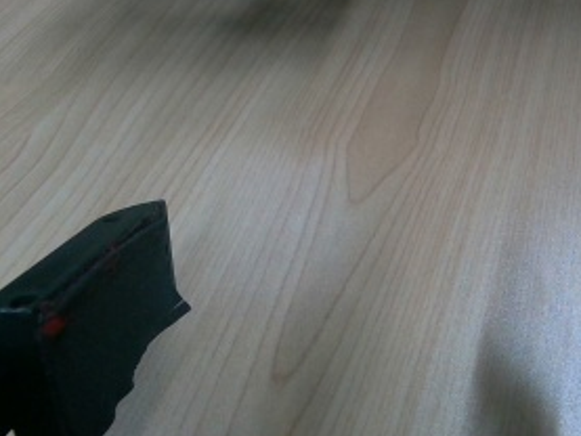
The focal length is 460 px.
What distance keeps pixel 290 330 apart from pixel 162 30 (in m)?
0.156

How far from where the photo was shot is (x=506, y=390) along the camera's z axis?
0.356ft

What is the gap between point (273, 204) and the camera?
0.495ft

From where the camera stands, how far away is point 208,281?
0.139 meters

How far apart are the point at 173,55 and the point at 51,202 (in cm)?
8.0

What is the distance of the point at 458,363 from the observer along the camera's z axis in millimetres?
114

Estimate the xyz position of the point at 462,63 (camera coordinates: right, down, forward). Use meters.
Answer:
(0.068, -0.061, 0.173)

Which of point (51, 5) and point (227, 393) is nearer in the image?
point (227, 393)

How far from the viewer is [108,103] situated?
190mm

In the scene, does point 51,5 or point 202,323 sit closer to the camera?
point 202,323

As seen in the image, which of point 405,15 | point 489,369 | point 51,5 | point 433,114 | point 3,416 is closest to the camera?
point 3,416

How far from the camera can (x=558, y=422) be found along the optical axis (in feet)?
0.337

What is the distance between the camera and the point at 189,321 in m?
0.133

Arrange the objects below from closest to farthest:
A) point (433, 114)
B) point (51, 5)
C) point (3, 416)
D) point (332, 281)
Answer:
point (3, 416) → point (332, 281) → point (433, 114) → point (51, 5)

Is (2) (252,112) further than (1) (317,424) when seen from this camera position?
Yes

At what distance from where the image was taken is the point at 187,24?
21.3cm

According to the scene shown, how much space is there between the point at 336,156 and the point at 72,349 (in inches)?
4.33

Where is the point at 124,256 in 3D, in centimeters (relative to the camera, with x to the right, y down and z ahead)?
(-2.6, 0.6, 7.5)

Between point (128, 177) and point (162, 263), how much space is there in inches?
3.78

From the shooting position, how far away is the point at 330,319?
0.127 metres

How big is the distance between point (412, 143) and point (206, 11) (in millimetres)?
124

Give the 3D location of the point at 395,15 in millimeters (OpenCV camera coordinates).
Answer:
(46, -90, 195)

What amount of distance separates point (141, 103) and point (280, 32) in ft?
0.218
